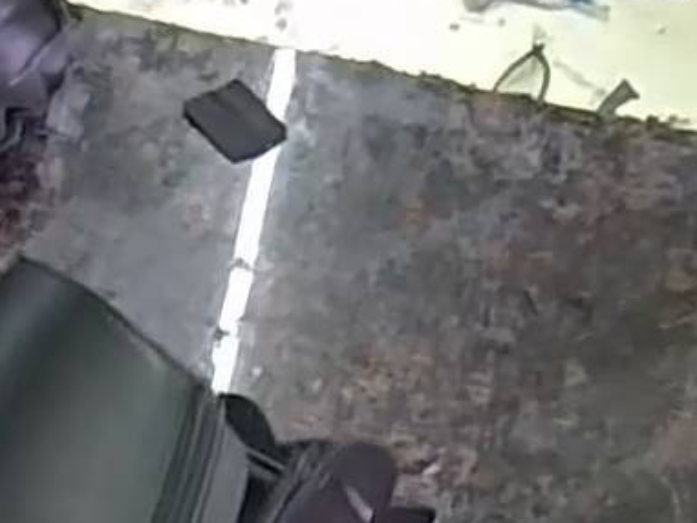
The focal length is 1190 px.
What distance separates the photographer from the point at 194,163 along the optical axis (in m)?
0.466

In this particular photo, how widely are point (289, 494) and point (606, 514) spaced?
0.205 metres

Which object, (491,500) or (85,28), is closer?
(491,500)

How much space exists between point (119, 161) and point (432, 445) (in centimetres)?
16.5

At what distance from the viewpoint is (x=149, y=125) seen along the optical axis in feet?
1.557

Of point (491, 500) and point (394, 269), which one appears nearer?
point (491, 500)

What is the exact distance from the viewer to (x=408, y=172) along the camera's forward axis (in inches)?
18.59

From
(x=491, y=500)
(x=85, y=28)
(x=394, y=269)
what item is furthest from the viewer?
(x=85, y=28)

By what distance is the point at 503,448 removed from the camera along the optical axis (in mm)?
411

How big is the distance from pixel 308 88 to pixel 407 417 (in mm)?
152

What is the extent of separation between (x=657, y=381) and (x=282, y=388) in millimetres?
131

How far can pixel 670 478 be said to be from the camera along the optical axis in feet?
1.346

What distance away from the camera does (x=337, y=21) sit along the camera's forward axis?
0.544 m

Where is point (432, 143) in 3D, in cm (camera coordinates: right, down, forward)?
(3.3, -4.7, 48.1)

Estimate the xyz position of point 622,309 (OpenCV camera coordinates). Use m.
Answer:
(0.098, 0.017, 0.446)

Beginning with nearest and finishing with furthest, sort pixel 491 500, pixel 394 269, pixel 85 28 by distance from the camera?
pixel 491 500 < pixel 394 269 < pixel 85 28

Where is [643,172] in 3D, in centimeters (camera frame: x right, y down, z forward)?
(11.4, -3.5, 48.2)

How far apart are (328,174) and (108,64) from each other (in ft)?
0.349

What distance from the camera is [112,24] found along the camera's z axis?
0.503 metres

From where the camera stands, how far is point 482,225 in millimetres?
461

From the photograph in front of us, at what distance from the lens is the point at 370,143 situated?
0.478 meters

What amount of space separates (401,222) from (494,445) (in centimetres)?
9.4
